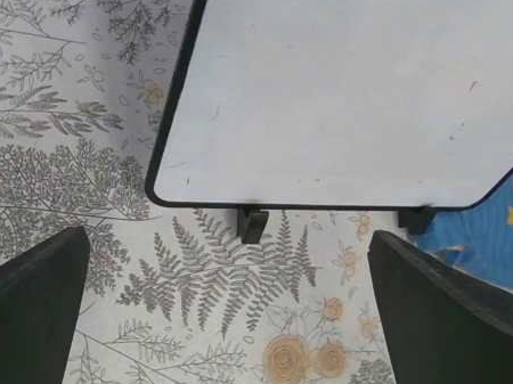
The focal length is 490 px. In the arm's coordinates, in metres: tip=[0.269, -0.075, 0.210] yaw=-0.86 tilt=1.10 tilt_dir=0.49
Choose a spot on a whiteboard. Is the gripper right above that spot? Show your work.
Whiteboard: pixel (398, 47)
Where the gripper would land: (116, 252)
Error right in the picture ≈ 0.124 m
Error up in the picture ≈ 0.111 m
Picture right, in the arm's axes = (cos(yaw), sin(yaw)) = (cos(-0.86), sin(-0.86)) = (0.652, -0.758)
Picture up, in the arm's axes = (-sin(yaw), cos(yaw)) = (0.758, 0.652)
Move = error right × picture right + error up × picture up = 0.124 × (0.652, -0.758) + 0.111 × (0.758, 0.652) = (0.165, -0.022) m
Target = tip + move = (0.269, -0.075) + (0.165, -0.022) = (0.434, -0.097) m
Length of the move = √(0.165² + (-0.022)²) = 0.166 m
Lined up (within 0.02 m)? 0.166 ≥ 0.02, so no
